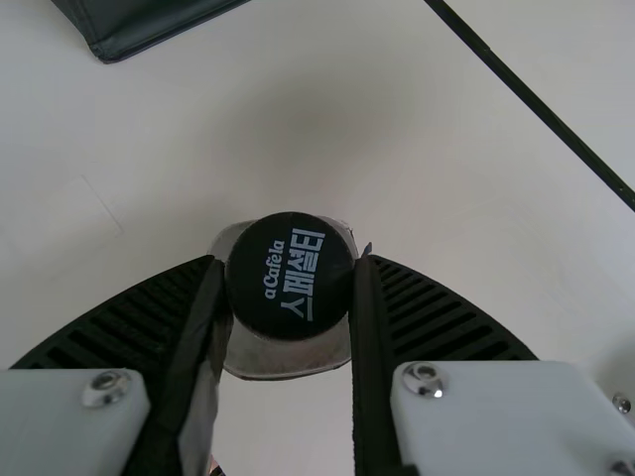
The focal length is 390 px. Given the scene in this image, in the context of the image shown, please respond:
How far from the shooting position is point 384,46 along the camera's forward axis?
1.123 ft

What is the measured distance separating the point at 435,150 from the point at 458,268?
3.90 inches

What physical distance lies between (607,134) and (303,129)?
0.919 ft

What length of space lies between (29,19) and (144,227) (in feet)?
0.65

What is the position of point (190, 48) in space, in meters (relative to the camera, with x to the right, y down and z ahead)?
(-0.104, -0.151, 0.315)

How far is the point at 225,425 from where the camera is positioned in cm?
24.2

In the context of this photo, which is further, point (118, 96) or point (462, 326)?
point (118, 96)

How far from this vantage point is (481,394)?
0.07 meters

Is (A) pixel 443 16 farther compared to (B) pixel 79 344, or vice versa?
(A) pixel 443 16

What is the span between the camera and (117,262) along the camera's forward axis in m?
0.26

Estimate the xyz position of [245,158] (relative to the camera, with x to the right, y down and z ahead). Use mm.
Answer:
(-55, -56, 294)

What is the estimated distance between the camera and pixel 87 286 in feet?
0.83

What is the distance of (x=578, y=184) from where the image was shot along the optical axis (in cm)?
32.9

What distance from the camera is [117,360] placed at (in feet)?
0.26

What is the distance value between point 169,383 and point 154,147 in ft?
0.82

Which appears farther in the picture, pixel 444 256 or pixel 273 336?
pixel 444 256

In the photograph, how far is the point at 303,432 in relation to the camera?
0.25 m

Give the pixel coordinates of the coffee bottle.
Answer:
[289,275]
